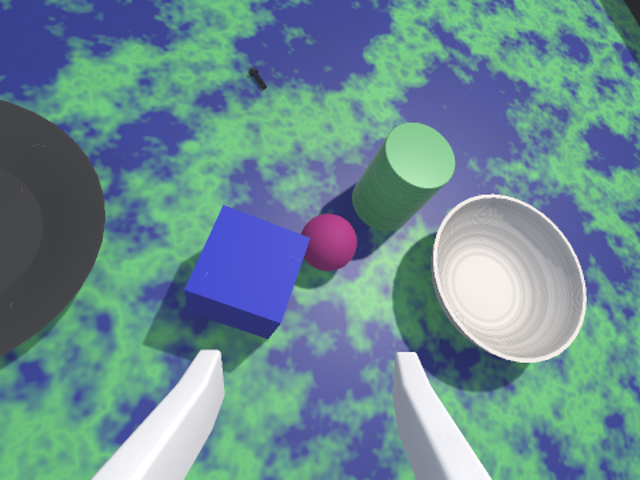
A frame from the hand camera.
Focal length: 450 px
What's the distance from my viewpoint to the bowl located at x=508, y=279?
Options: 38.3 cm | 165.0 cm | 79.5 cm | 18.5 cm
38.3 cm
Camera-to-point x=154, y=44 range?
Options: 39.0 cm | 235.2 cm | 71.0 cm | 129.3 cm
39.0 cm
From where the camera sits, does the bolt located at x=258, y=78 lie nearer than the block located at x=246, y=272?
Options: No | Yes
No
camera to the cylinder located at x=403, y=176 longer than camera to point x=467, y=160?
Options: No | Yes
No
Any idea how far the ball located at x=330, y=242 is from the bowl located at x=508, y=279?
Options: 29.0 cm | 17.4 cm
17.4 cm
